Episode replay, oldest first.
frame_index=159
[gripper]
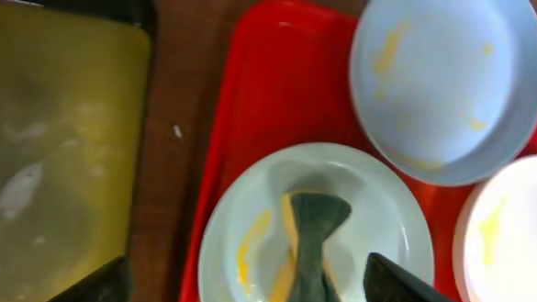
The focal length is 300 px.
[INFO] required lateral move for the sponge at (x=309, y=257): Right
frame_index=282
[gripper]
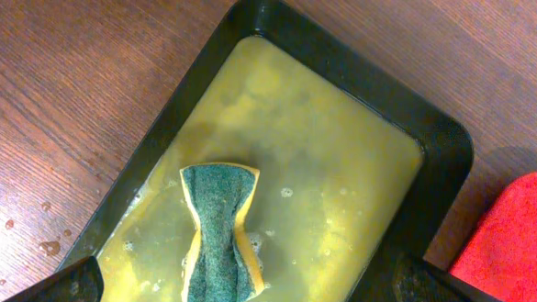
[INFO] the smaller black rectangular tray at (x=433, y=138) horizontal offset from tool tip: Right by 14 cm
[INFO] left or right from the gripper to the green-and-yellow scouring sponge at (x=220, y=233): Left
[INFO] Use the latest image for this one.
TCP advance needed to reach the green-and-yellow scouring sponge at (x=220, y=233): 8 cm
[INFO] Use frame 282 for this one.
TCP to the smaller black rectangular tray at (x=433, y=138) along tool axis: 14 cm
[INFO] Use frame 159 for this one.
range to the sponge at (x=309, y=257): 22 cm
